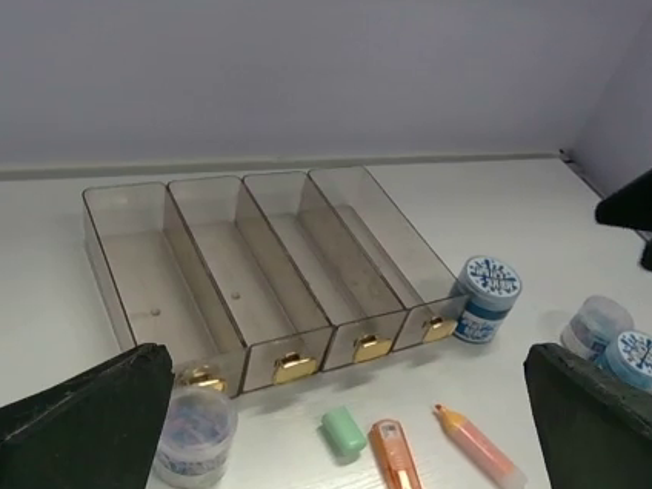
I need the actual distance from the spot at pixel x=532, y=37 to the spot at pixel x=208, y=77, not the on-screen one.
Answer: 46.0 centimetres
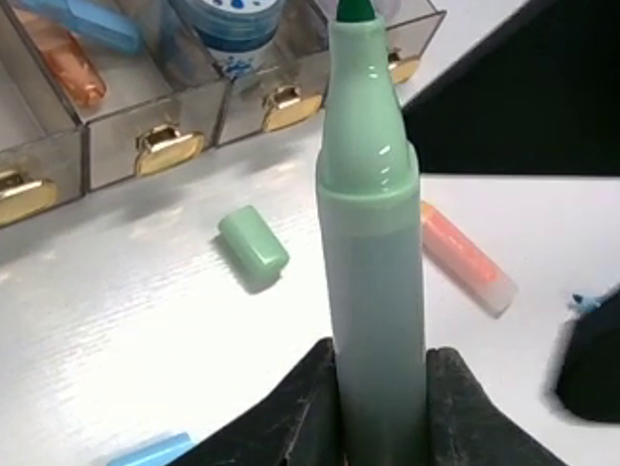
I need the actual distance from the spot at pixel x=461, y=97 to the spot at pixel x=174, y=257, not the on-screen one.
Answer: 28.0 centimetres
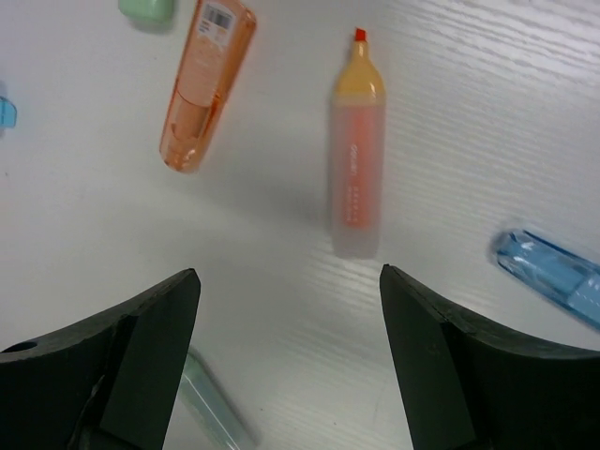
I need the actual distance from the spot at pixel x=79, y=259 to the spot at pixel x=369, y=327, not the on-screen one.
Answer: 18.4 centimetres
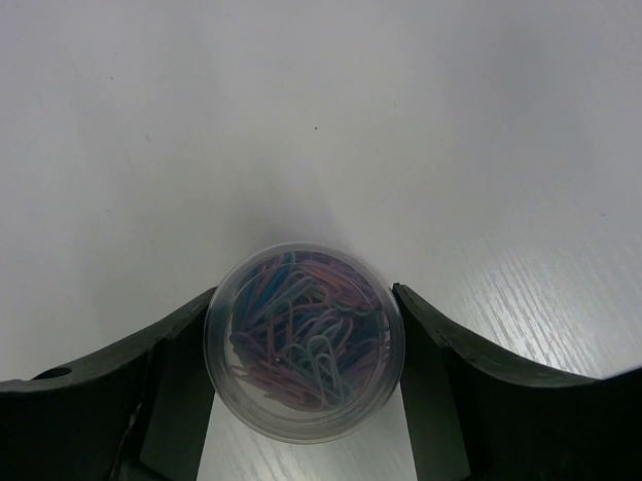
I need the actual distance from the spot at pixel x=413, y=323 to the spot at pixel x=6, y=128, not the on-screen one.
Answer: 20.6 centimetres
